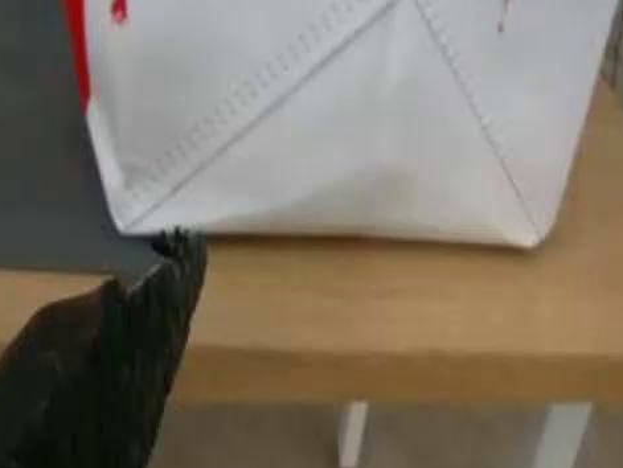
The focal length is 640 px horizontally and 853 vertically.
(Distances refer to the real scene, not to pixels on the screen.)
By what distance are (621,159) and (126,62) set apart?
1.038 feet

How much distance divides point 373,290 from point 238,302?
62 mm

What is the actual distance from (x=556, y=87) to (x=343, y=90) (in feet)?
0.328

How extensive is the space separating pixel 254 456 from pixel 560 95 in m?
1.086

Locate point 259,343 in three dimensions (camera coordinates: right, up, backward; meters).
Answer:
(-0.021, -0.035, -0.281)

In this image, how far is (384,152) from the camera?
0.959ft

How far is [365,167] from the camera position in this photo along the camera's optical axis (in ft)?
0.968

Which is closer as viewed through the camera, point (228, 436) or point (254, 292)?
point (254, 292)

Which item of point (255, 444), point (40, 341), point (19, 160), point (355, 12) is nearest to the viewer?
point (40, 341)

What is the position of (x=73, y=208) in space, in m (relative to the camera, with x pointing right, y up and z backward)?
(-0.106, 0.009, -0.314)

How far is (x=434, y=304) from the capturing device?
1.004 feet

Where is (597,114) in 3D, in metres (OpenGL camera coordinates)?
(0.211, 0.067, -0.452)

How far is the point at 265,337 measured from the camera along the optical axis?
0.282 metres

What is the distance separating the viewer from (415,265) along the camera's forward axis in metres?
0.322

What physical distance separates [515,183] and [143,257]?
6.89 inches

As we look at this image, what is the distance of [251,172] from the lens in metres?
0.291

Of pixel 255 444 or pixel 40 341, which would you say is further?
pixel 255 444

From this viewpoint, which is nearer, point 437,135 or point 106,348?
point 106,348

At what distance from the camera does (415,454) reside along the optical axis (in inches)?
51.96

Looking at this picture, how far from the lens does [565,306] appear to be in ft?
1.030

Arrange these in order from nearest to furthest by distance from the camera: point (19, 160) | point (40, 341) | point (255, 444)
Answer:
1. point (40, 341)
2. point (19, 160)
3. point (255, 444)

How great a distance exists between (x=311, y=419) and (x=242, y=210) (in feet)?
3.572

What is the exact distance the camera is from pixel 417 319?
298mm
